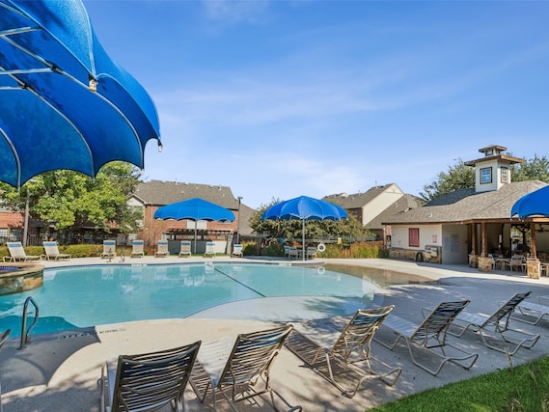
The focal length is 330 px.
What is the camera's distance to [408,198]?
4305 centimetres

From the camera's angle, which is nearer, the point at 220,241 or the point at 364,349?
the point at 364,349

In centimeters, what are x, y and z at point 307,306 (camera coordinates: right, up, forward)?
(86, -265, 861)

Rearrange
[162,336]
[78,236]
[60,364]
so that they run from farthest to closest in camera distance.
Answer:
[78,236]
[162,336]
[60,364]

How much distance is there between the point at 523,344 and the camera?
5.50 meters

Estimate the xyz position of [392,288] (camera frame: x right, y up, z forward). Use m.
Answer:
(4.03, -2.81, 11.18)

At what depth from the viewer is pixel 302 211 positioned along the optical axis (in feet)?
59.9

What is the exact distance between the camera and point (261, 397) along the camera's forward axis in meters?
3.63

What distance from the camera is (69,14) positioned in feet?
7.28

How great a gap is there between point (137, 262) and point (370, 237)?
56.6ft

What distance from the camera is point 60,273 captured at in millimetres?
14659

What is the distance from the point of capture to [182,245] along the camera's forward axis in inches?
884

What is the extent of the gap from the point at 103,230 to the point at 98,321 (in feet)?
83.4

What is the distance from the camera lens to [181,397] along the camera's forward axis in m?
2.93

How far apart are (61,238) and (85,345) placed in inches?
997

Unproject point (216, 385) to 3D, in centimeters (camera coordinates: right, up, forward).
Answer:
(-56, -172, 314)

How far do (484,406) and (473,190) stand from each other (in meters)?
23.4

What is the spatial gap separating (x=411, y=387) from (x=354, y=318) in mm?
1052

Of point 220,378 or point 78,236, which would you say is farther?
point 78,236

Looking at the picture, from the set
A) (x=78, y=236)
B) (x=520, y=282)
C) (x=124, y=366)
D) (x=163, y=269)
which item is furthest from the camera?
(x=78, y=236)

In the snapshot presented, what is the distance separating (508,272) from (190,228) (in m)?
28.2

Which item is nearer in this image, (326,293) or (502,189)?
(326,293)

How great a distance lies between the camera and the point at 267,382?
3.44 meters
